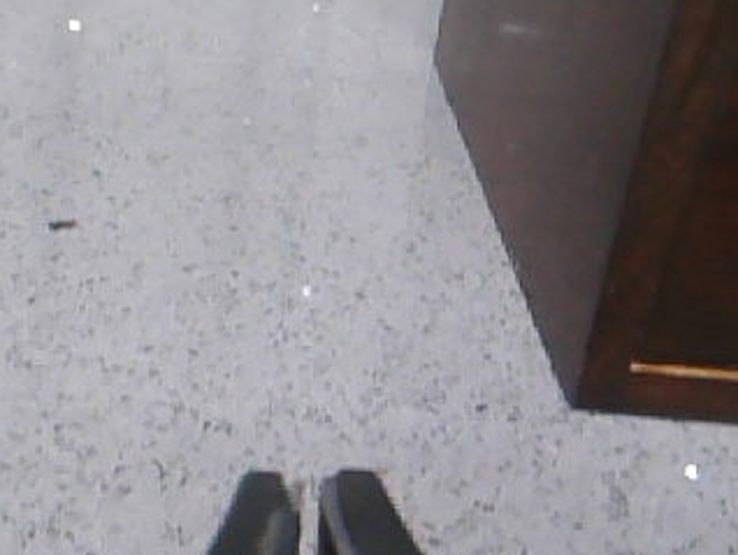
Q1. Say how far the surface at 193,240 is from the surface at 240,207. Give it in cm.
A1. They're about 2.6 centimeters apart.

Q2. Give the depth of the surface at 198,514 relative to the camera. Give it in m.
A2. I'd estimate 0.230 meters.

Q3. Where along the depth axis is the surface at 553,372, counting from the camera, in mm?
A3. The depth is 290 millimeters.

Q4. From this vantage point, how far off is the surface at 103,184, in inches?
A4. 13.8 inches.

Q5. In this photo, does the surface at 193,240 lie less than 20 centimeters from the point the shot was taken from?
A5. No.

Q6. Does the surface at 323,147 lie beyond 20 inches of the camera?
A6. No.

